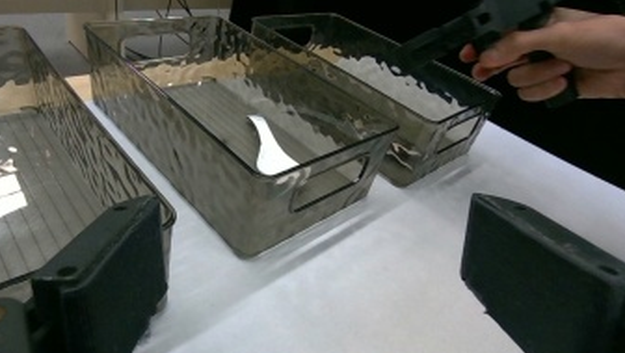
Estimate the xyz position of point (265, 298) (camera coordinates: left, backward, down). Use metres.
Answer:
(0.031, -0.259, 0.080)

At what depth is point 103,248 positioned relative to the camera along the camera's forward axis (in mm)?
64

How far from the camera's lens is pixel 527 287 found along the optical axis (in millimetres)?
81

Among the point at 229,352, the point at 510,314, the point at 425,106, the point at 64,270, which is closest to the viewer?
the point at 64,270

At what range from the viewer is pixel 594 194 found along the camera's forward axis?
0.497 meters

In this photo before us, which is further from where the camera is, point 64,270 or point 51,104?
point 51,104

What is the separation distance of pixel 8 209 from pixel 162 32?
0.787ft

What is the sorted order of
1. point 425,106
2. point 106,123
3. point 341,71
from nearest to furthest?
point 106,123
point 341,71
point 425,106

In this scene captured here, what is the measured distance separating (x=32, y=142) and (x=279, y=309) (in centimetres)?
24.8

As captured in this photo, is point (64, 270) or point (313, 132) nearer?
point (64, 270)

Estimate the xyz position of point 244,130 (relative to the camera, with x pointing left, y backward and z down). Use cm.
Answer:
(7.1, -41.3, -4.7)

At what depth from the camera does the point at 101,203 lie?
282mm

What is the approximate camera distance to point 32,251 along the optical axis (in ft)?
0.778

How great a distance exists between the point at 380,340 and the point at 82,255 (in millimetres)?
230

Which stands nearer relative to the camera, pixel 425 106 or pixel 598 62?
pixel 598 62

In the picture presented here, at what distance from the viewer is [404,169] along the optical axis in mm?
393

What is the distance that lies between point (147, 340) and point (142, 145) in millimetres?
179

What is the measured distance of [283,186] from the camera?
254mm

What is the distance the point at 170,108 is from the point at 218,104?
0.536ft

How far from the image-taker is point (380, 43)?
21.32 inches

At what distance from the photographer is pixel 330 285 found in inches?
11.10

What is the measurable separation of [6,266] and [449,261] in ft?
1.029

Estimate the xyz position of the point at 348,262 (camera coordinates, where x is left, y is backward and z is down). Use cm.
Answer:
(-2.7, -30.4, 6.5)
